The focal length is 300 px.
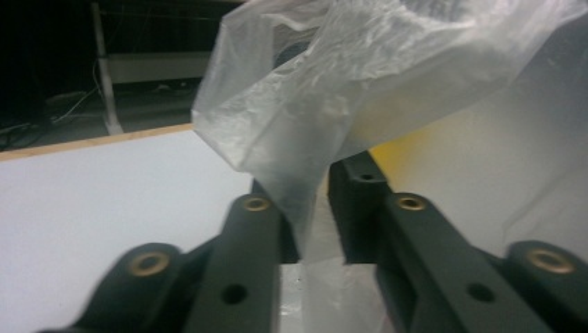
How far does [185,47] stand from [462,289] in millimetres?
2056

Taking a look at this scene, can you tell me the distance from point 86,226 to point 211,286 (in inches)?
11.00

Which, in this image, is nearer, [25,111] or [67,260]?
[67,260]

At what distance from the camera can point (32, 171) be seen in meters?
0.317

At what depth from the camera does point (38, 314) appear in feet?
0.669

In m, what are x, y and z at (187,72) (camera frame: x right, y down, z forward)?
(-0.615, -0.544, 1.739)

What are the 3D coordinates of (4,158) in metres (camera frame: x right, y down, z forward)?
(-0.320, -0.009, 0.331)

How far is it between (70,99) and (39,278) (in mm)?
1856

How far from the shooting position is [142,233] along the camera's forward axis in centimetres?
27.6

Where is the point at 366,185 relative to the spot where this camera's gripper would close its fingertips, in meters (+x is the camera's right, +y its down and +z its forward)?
(0.013, 0.009, -0.033)

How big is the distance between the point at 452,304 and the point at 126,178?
1.167ft

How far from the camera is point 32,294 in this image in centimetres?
21.3

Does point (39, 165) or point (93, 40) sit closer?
point (39, 165)

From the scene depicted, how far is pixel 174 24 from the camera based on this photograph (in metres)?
1.735

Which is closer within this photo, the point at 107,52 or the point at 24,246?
the point at 24,246

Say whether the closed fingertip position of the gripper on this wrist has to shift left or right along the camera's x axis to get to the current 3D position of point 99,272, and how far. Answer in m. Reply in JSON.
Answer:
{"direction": "left", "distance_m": 0.159}

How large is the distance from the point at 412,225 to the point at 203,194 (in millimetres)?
300

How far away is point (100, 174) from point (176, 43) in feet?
5.654

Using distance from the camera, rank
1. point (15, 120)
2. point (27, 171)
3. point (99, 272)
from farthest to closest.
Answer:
point (15, 120), point (27, 171), point (99, 272)

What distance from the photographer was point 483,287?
0.053 m

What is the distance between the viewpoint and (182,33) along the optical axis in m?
1.789

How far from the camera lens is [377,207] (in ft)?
0.250

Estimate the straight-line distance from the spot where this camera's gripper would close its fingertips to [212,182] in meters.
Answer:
0.271

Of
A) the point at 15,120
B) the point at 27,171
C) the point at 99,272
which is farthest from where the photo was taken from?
the point at 15,120

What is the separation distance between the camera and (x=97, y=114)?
5.418 feet

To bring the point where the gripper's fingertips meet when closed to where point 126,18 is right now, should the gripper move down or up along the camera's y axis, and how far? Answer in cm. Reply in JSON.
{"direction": "up", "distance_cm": 77.9}

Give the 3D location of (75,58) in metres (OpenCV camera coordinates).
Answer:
(-1.151, -0.567, 1.572)
